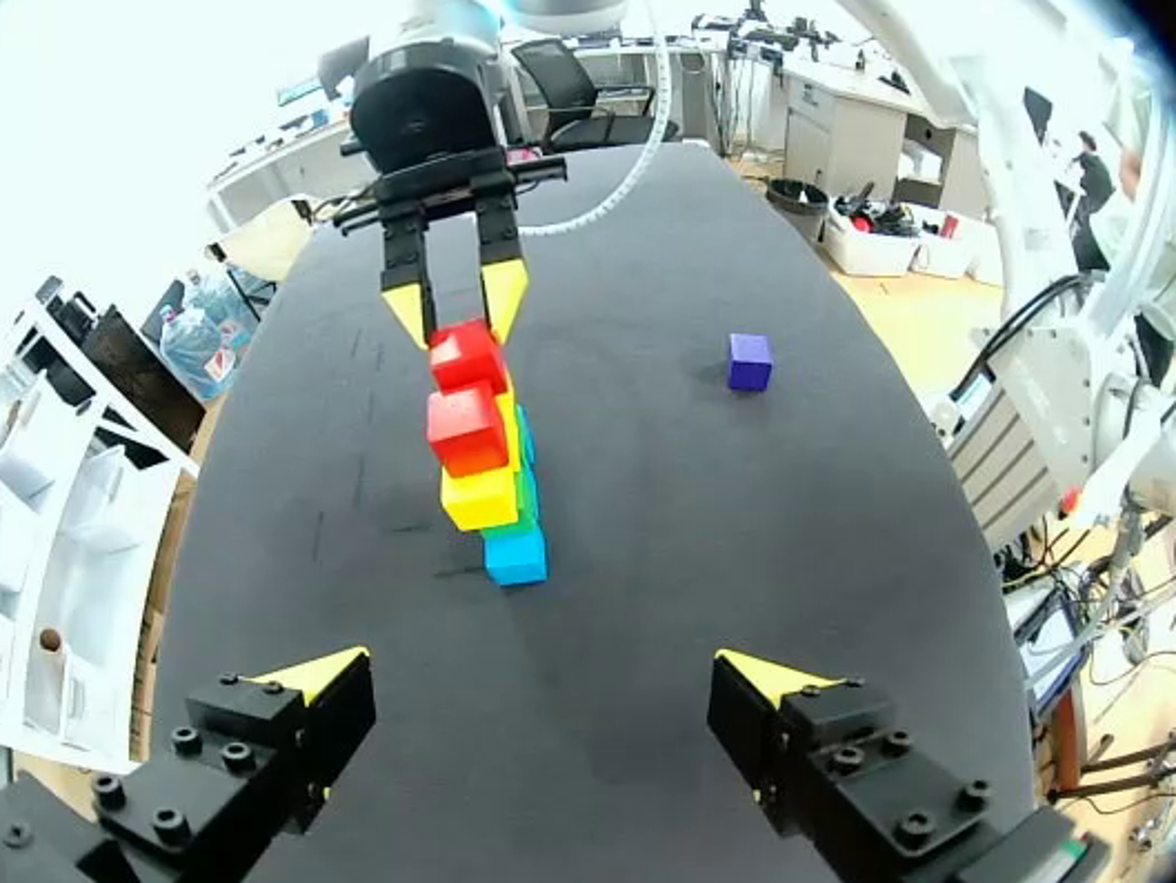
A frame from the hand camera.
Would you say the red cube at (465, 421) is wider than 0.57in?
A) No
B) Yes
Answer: B
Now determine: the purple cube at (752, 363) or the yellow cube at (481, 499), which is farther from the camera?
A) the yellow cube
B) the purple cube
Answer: B
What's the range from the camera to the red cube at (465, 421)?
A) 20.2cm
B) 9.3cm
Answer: A
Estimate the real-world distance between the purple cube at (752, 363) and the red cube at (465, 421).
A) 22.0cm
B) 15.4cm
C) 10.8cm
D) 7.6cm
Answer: A
